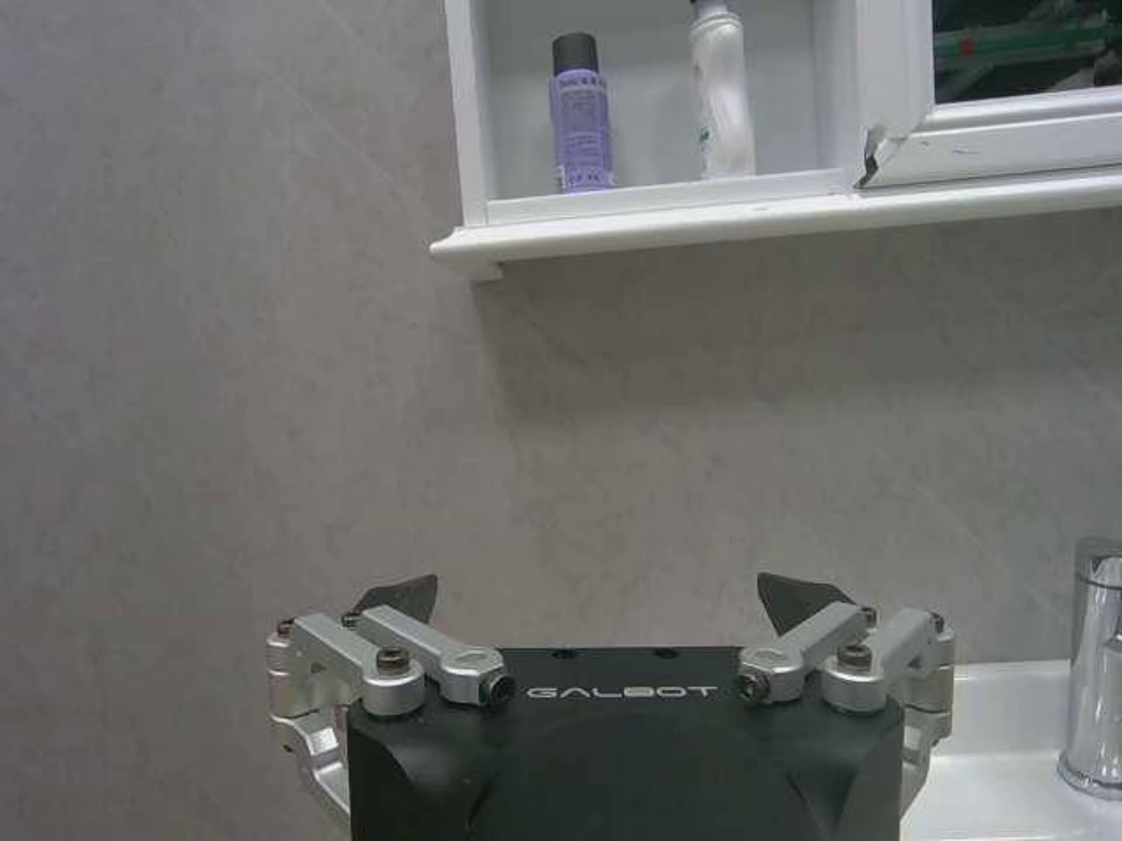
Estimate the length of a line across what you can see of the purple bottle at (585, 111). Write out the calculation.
Actual size ~ 4.0 cm
Edge pixels: (553, 115), (607, 110)
Size in the image = sqrt((607 - 553)**2 + (115 - 110)**2) = 54 px
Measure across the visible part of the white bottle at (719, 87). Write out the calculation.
Actual size ~ 3.4 cm
Edge pixels: (698, 89), (745, 85)
Size in the image = sqrt((745 - 698)**2 + (89 - 85)**2) = 47 px
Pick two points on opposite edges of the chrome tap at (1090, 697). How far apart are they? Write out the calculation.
Actual size ~ 19.8 cm
Edge pixels: (1090, 538), (1090, 794)
Size in the image = 794 - 538 = 256 px
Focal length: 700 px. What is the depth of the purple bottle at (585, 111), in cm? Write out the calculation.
Depth = focal length * actual size / size in the image = 700 * 4.0 / 54 = 51.9 cm
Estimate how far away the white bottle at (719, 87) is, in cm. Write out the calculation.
Depth = focal length * actual size / size in the image = 700 * 3.4 / 47 = 50.6 cm
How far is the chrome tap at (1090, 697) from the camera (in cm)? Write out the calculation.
Depth = focal length * actual size / size in the image = 700 * 19.8 / 256 = 54.1 cm
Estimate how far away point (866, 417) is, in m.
0.586
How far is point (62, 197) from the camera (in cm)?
63.2
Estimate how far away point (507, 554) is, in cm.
62.4
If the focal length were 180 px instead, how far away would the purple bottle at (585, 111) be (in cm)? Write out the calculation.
Depth = focal length * actual size / size in the image = 180 * 4.0 / 54 = 13.3 cm
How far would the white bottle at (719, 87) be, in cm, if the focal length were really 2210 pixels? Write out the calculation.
Depth = focal length * actual size / size in the image = 2210 * 3.4 / 47 = 159.9 cm
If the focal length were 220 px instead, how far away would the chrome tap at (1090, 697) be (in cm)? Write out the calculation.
Depth = focal length * actual size / size in the image = 220 * 19.8 / 256 = 17.0 cm
